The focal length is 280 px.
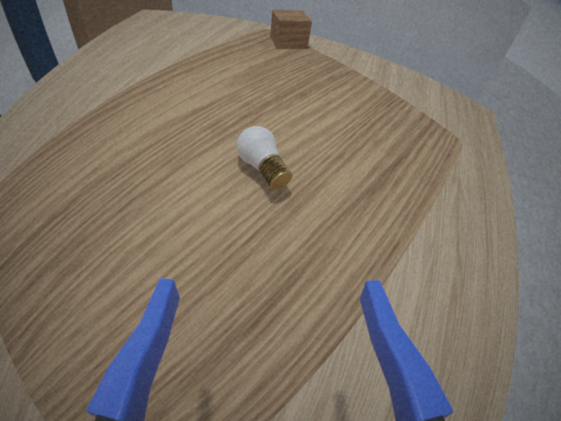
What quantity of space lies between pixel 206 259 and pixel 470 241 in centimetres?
29.8

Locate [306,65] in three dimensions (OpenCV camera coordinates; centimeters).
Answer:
(4.3, -24.3, 43.4)

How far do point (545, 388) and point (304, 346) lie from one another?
1.696 m

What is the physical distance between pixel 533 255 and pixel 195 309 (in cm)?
186.8

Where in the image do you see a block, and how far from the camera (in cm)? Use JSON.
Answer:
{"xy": [290, 29], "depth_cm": 42.4}

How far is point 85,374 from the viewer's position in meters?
0.182

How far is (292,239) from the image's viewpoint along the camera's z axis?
0.889ft

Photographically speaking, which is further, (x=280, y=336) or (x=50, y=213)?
(x=50, y=213)

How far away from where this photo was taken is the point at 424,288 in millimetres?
255

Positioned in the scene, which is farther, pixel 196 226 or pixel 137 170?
pixel 137 170

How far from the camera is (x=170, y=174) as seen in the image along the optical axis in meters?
0.296

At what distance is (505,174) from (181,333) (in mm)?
501

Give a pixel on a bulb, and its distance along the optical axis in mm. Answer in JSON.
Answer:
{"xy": [264, 155], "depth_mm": 277}

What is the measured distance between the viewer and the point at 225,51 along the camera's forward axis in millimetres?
440

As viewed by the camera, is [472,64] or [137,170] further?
[472,64]

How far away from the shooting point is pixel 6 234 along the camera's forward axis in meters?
0.233

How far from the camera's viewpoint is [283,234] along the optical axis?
272 mm

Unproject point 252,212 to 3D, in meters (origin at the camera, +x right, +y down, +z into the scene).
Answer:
(-0.027, 0.002, 0.282)

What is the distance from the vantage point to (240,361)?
20.9 centimetres
